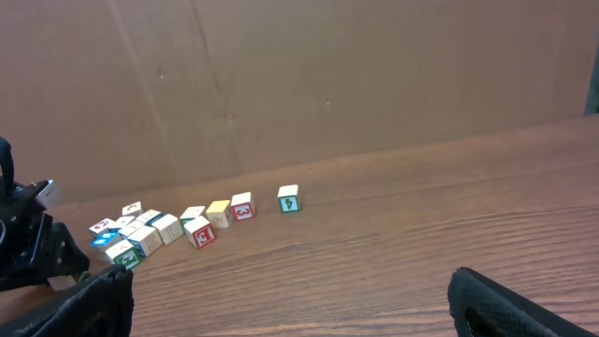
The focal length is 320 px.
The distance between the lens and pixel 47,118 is 62.0 cm.
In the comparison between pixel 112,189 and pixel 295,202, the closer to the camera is pixel 295,202.
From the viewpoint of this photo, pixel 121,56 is 55.9 cm away.
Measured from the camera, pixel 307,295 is 33.1 cm away.
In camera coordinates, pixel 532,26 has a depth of 52.2 cm.
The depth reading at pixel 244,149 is 63.2 cm.
